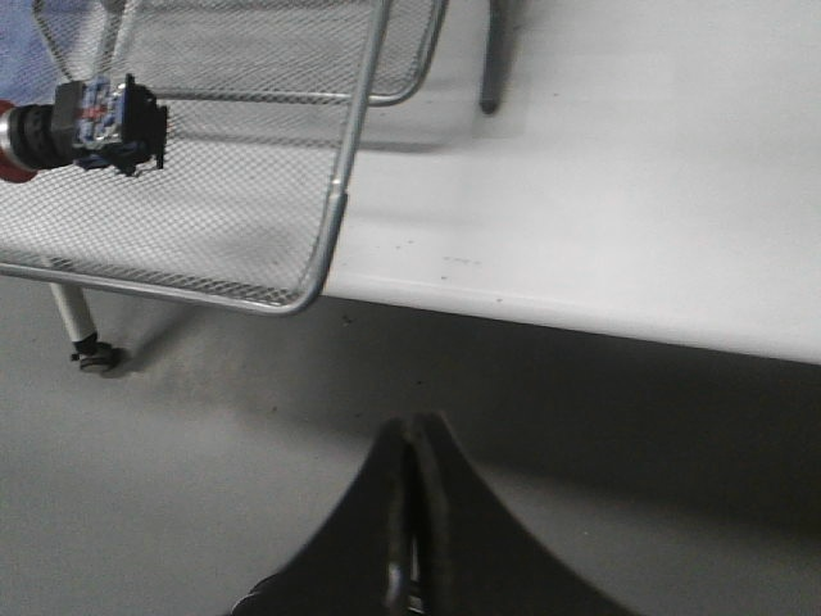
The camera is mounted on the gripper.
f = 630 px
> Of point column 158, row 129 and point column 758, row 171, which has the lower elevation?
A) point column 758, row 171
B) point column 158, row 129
A) point column 758, row 171
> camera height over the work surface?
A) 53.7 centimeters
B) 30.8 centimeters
B) 30.8 centimeters
